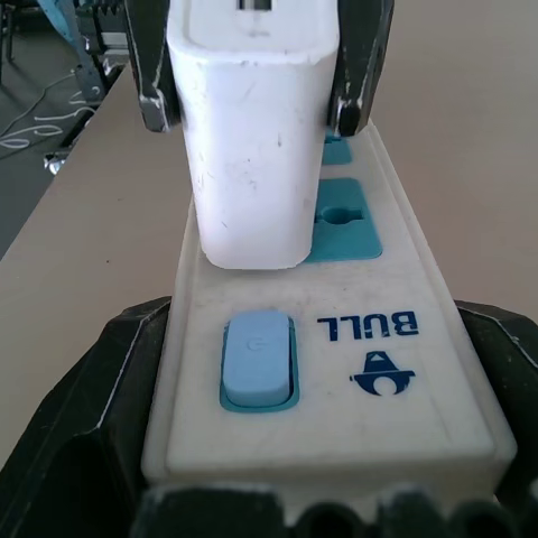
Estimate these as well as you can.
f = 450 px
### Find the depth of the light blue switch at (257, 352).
7.7cm.

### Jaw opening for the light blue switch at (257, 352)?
1.1cm.

